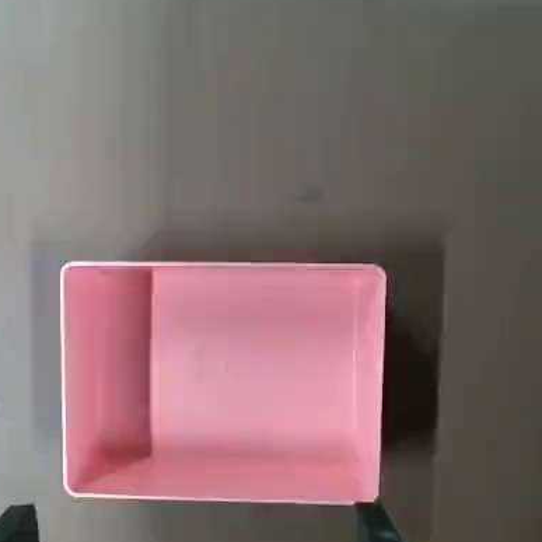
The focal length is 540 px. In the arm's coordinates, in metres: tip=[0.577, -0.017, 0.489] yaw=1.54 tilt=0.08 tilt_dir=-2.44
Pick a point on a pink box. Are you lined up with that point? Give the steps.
Pink box: at (224, 387)
Going straight down, the gripper lands at: (244, 349)
Offset right in the image ≈ -0.021 m
Offset up in the image ≈ -0.040 m
Image right, in the arm's axes = (cos(yaw), sin(yaw)) = (cos(1.54), sin(1.54)) = (0.031, 1.000)
Image up, in the arm's axes = (-sin(yaw), cos(yaw)) = (-1.000, 0.031)
Move = offset right × image right + offset up × image up = -0.021 × (0.031, 1.000) + (-0.040) × (-1.000, 0.031) = (0.039, -0.022) m
Target = tip + move = (0.577, -0.017) + (0.039, -0.022) = (0.616, -0.039) m
Length of the move = √(0.039² + (-0.022)²) = 0.045 m
Lined up (within 0.02 m)? 0.045 ≥ 0.02, so no
